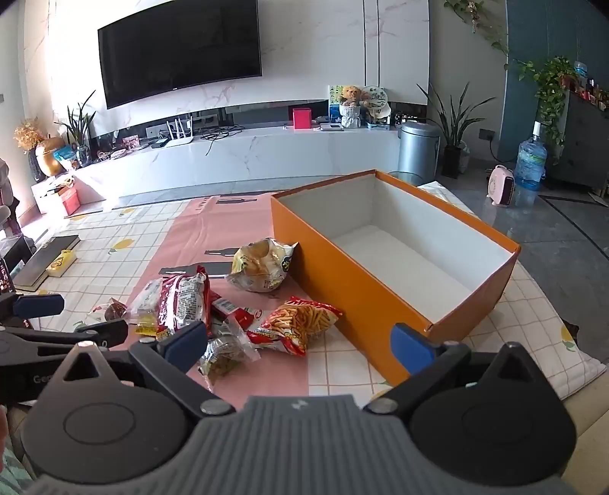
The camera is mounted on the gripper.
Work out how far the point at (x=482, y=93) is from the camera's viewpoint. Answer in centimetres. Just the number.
168.0

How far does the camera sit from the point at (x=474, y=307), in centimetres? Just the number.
27.0

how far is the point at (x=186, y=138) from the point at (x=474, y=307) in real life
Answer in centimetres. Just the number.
204.8

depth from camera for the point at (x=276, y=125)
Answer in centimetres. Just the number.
192.8

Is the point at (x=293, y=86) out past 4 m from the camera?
No

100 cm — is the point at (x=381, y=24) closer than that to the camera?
No

